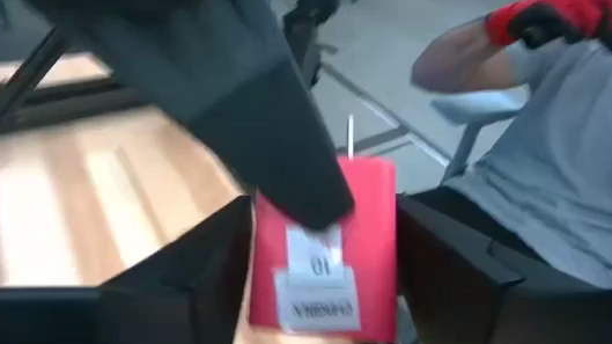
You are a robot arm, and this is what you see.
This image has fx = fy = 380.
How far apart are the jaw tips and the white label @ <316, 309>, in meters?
Around 0.033 meters

